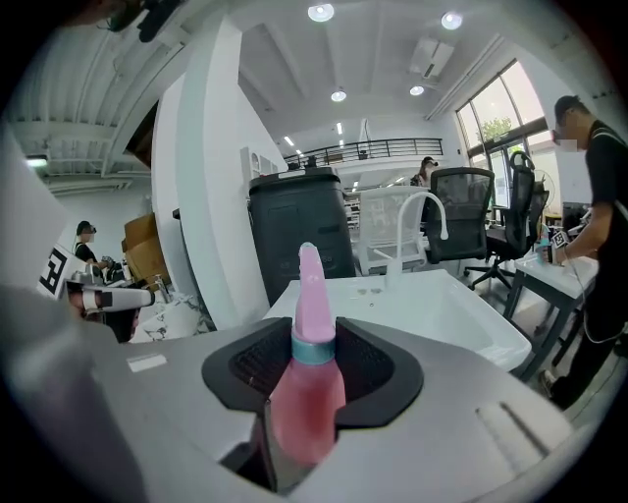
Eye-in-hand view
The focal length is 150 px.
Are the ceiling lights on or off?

switched on

What's the range from the camera to the fat white pillar at (200, 196)? [centimeters]

about 45.9 centimeters

does the point at (265, 144) exceed 130 centimeters in distance from the camera

yep

What is the depth value of the point at (356, 270)? [centimeters]

about 100.0 centimeters

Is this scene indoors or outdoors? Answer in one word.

indoors

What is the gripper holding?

a pink bottle-like object

